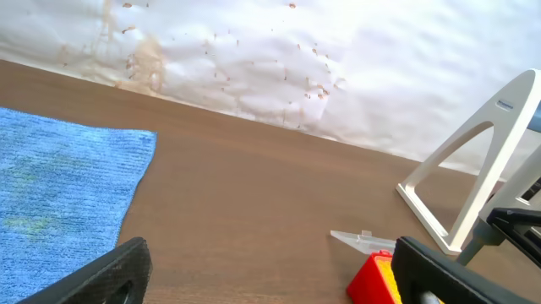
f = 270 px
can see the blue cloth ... yes
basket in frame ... no
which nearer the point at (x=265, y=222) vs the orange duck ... not in frame
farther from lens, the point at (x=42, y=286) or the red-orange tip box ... red-orange tip box
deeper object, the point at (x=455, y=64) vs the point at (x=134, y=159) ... point at (x=455, y=64)
